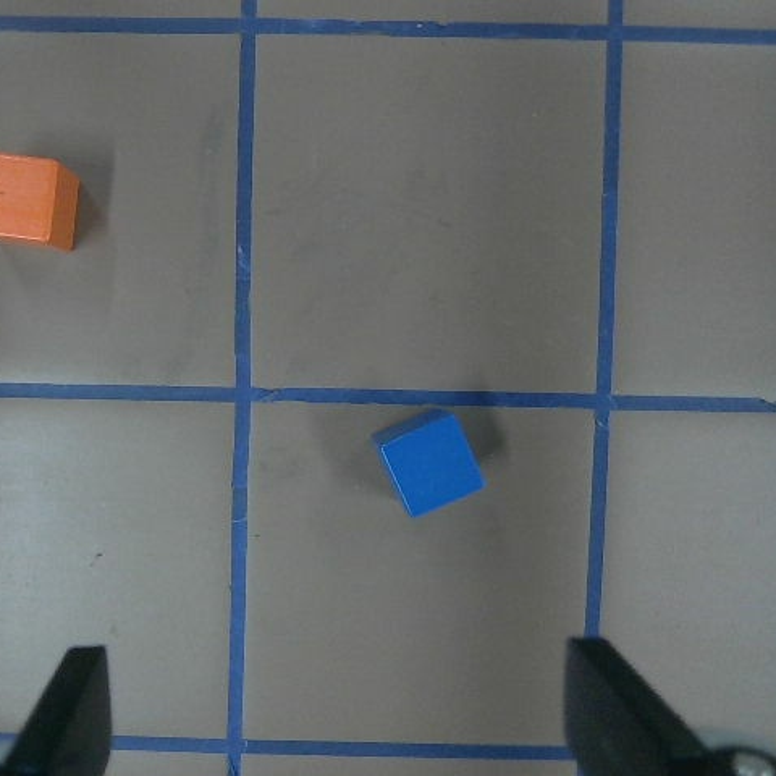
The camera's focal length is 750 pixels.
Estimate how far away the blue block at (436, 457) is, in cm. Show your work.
Actual size ≈ 5.0 cm
Opposite edges: (391, 477), (468, 444)
Apparent size = √((468 - 391)² + (477 - 444)²) = 84 px
Distance = focal length · actual size / apparent size = 750 · 5.0 / 84 = 44.6 cm
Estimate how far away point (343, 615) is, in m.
0.506
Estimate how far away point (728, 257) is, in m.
0.492
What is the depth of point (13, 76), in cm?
48.8
